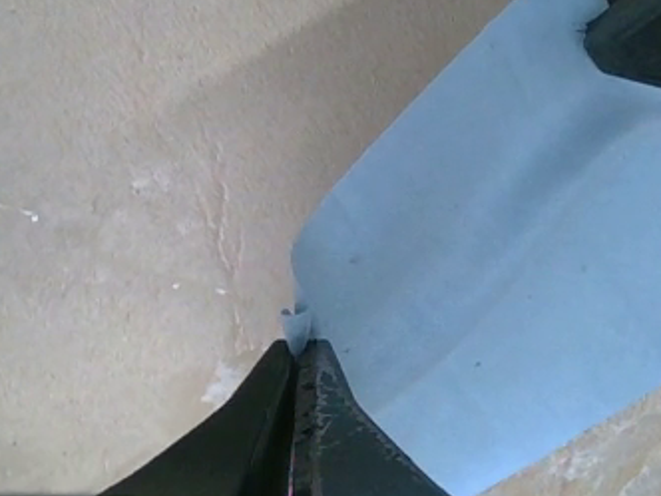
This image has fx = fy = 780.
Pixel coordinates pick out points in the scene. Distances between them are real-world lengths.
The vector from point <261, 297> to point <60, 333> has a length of 0.057 m.
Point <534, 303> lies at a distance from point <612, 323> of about 0.025 m.
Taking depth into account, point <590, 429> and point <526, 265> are 0.064 m apart.
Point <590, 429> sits 0.226 m from the camera.
